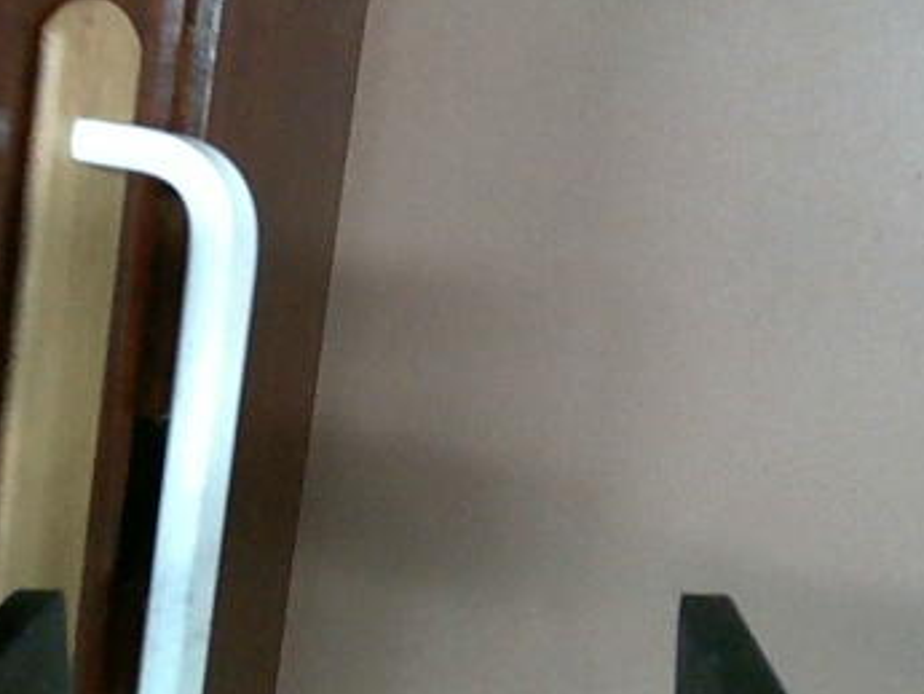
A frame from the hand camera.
- Give me the fingertip distance to the handle @ (194, 489). (Unit: cm) Digits only.
= 4.0
